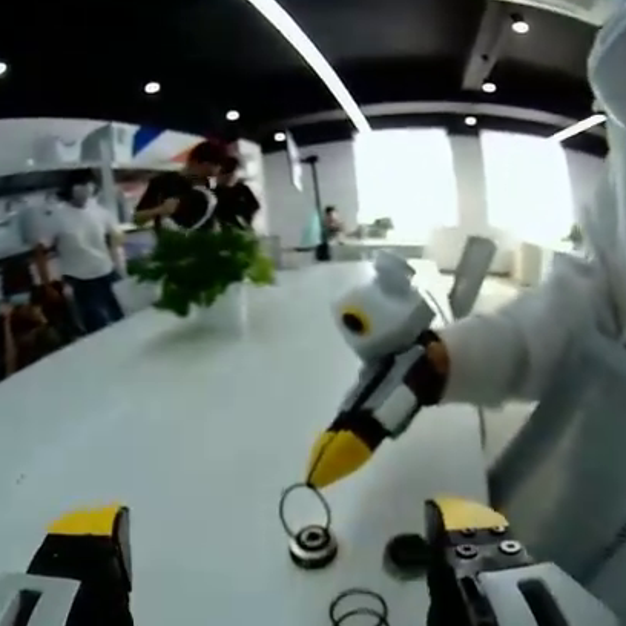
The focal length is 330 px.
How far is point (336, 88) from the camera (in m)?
2.462
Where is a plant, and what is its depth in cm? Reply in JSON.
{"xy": [195, 264], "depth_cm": 75.5}
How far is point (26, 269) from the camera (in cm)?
135.3
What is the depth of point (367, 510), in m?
0.286
